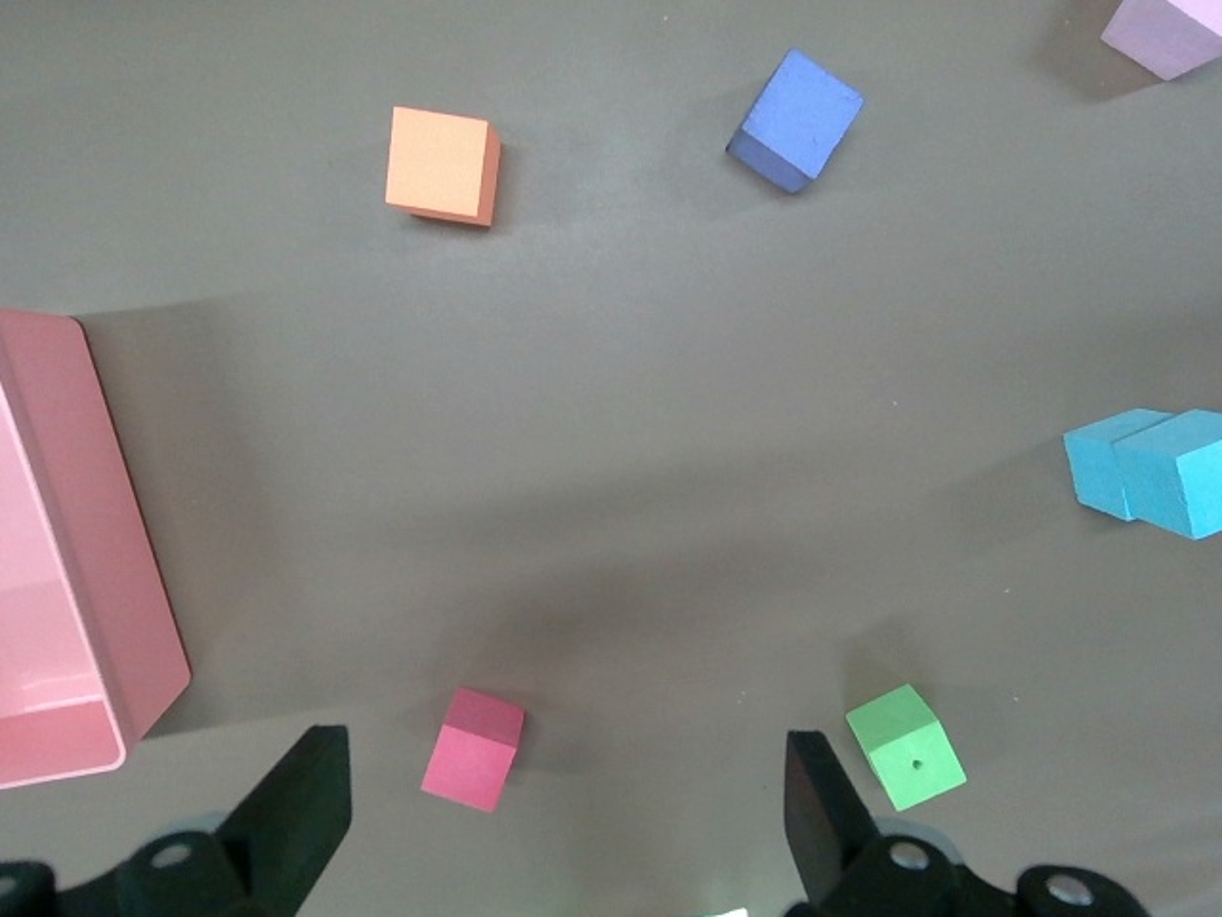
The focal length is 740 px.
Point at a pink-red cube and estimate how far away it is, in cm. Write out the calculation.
Location: (482, 730)
Edge pixels: (440, 737), (510, 762)
Apparent size = sqrt((510 - 440)^2 + (762 - 737)^2) = 74 px
True size ≈ 5.6 cm
Distance = focal length * true size / apparent size = 740 * 5.6 / 74 = 56.0 cm
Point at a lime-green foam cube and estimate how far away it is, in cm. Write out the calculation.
Location: (902, 736)
Edge pixels: (871, 765), (941, 730)
Apparent size = sqrt((941 - 871)^2 + (765 - 730)^2) = 78 px
True size ≈ 6.0 cm
Distance = focal length * true size / apparent size = 740 * 6.0 / 78 = 56.9 cm
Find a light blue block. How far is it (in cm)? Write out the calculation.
Location: (1089, 444)
Edge pixels: (1088, 504), (1122, 413)
Apparent size = sqrt((1122 - 1088)^2 + (504 - 413)^2) = 97 px
True size ≈ 7.4 cm
Distance = focal length * true size / apparent size = 740 * 7.4 / 97 = 56.5 cm
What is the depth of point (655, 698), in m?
0.615
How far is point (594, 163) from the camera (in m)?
0.533
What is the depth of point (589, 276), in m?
0.548
